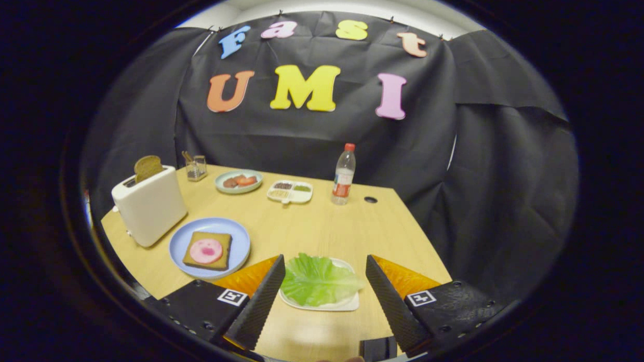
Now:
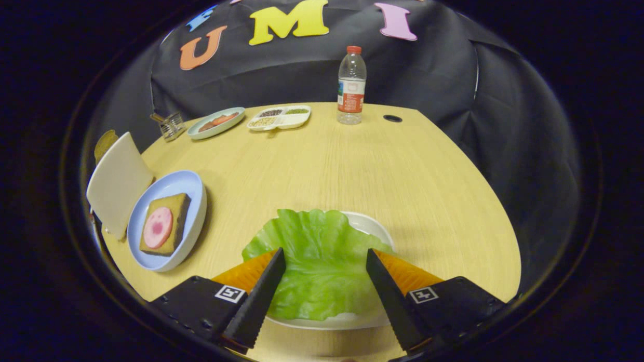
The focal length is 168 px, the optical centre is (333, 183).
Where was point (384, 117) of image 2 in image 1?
[364, 198]
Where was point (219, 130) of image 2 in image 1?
[243, 191]
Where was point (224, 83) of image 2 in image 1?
[243, 141]
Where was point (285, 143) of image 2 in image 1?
[295, 214]
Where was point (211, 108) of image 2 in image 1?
[229, 161]
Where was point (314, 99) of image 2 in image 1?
[315, 175]
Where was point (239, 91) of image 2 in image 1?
[255, 152]
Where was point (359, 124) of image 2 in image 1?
[345, 205]
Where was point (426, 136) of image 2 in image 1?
[393, 214]
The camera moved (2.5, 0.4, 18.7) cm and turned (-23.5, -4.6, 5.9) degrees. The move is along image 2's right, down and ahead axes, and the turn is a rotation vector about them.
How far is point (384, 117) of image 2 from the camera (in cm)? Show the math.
Match in image 1: (364, 198)
Lens distortion: too large to triangulate
Estimated depth ≈ 43.8 cm
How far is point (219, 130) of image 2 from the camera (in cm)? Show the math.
Match in image 1: (243, 191)
Lens distortion: too large to triangulate
Estimated depth ≈ 37.4 cm
